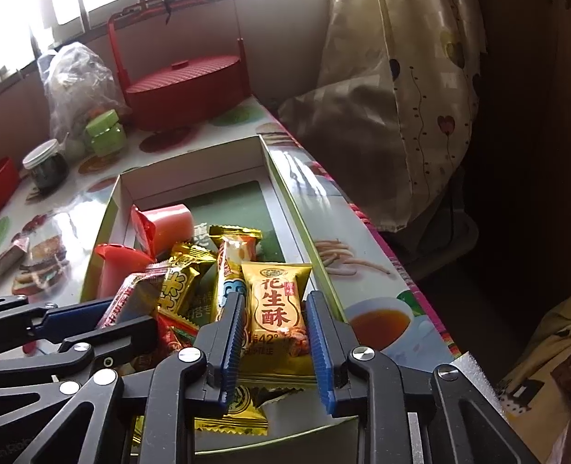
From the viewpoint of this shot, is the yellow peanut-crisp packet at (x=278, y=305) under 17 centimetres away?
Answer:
yes
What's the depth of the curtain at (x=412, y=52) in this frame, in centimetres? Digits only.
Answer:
42.4
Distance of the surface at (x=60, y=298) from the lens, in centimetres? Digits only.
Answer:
18.3
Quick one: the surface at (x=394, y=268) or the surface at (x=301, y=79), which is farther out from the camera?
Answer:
surface at (x=301, y=79)
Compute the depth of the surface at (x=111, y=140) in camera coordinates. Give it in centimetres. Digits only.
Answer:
34.3
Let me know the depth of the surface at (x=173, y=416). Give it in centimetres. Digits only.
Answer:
5.3
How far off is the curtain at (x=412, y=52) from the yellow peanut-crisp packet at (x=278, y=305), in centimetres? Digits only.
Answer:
54.5
